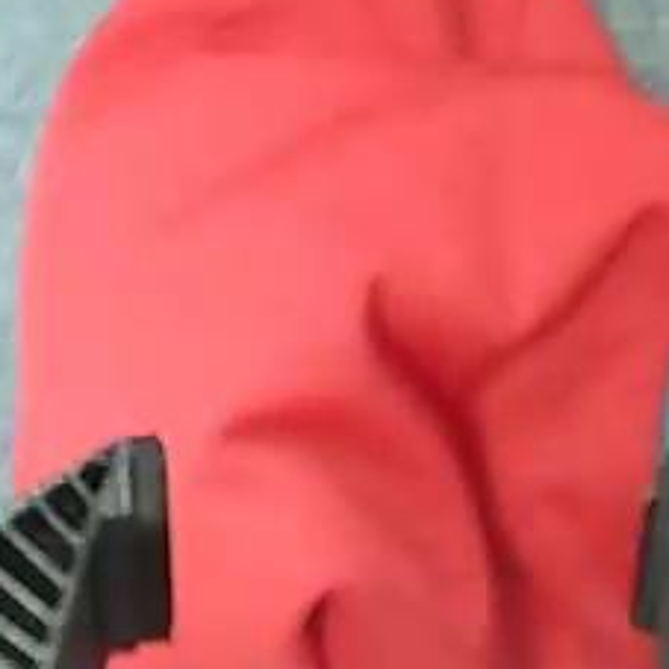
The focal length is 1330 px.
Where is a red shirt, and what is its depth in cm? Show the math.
Position in the image: (399, 193)
Endpoints: (22, 385), (661, 414)
Size in pixels = √((661 - 22)² + (414 - 385)²) = 640 px
Actual size ≈ 13.7 cm
Distance from the camera = focal length · actual size / size in pixels = 1330 · 13.7 / 640 = 28.5 cm
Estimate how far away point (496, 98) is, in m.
0.281
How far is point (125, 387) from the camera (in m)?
0.269
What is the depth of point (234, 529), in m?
0.239
